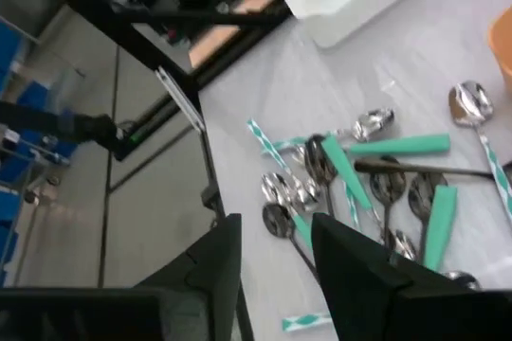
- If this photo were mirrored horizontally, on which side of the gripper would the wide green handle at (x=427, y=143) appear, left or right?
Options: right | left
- left
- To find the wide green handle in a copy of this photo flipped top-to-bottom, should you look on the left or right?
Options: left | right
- right
